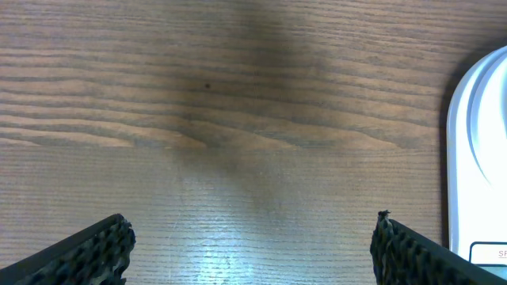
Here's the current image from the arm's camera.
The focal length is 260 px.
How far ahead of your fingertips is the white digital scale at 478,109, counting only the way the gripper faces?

approx. 4.5 inches

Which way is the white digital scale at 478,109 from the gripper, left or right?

right

